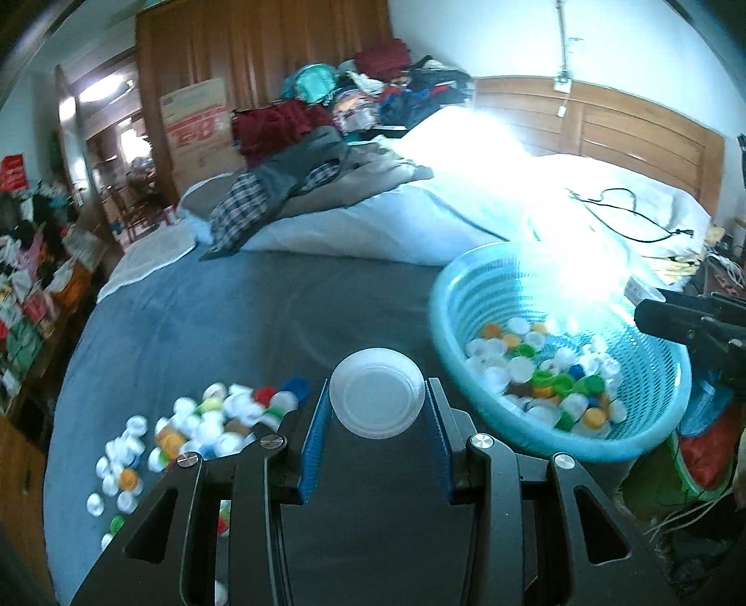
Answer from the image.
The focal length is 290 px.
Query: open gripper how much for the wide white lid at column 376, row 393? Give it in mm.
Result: Just about 39 millimeters.
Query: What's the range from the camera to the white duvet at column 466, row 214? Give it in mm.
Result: Its depth is about 588 millimeters.
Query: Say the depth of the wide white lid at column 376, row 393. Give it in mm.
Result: The wide white lid at column 376, row 393 sits about 112 millimeters away.
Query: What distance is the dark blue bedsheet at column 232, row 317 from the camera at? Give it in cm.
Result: The dark blue bedsheet at column 232, row 317 sits about 48.5 centimeters away.
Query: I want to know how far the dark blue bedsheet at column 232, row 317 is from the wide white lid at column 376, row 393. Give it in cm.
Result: Just about 45.6 centimeters.
